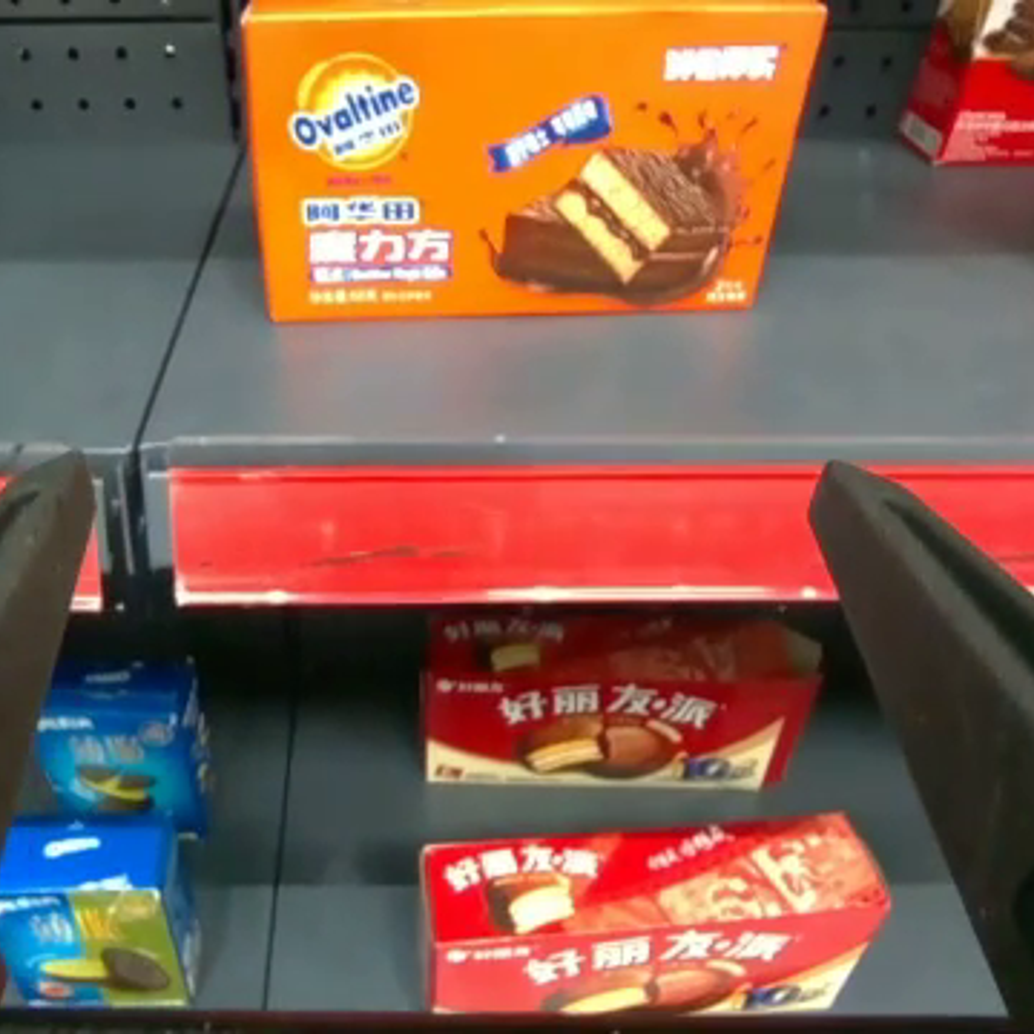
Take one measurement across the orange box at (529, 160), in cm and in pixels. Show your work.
Actual size ≈ 18.8 cm
Edges: (254, 160), (788, 160)
Apparent size = 788 - 254 = 534 px
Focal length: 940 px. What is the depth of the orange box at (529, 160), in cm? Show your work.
Distance = focal length · actual size / apparent size = 940 · 18.8 / 534 = 33.1 cm
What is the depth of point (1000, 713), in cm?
8.5
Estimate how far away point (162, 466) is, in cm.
28.8
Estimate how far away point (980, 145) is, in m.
0.491
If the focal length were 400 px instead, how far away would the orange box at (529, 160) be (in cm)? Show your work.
Distance = focal length · actual size / apparent size = 400 · 18.8 / 534 = 14.1 cm
